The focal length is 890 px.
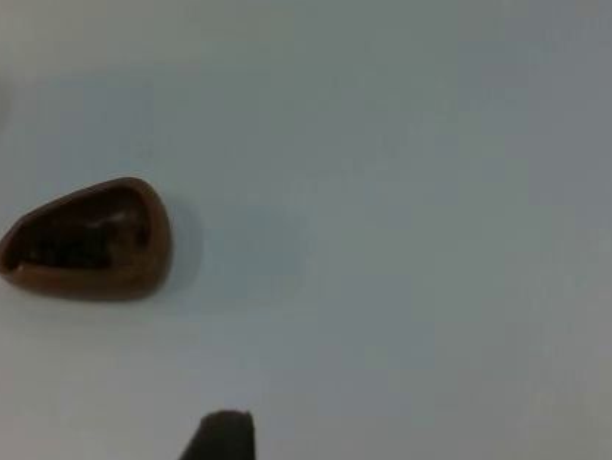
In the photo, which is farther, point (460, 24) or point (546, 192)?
point (460, 24)

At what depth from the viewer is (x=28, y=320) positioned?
0.474 meters

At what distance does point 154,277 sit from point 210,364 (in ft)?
0.186

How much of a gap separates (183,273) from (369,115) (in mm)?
163

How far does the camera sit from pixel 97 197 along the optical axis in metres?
0.500

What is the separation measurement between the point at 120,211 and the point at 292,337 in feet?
0.414

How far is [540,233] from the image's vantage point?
0.497m

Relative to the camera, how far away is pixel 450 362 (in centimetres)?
44.6

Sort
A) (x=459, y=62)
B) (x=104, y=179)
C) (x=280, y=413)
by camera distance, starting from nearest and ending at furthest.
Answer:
(x=280, y=413), (x=104, y=179), (x=459, y=62)

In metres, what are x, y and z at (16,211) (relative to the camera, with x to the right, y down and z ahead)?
(-0.170, -0.011, 0.525)

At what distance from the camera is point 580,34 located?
607mm

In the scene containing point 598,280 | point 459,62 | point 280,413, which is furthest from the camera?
point 459,62

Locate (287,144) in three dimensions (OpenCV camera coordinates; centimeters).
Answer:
(-1.1, -5.3, 55.2)

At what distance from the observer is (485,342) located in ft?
1.484

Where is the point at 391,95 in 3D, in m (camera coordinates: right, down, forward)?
(0.055, -0.087, 0.576)

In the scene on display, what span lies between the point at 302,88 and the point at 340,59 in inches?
1.52

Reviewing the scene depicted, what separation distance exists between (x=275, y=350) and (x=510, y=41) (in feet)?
0.938

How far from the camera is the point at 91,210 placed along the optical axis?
50.2 cm

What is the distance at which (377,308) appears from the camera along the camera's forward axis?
468mm

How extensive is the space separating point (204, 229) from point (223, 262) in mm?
28

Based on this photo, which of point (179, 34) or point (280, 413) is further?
point (179, 34)

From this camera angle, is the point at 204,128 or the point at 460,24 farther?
the point at 460,24

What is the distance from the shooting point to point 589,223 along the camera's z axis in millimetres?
500
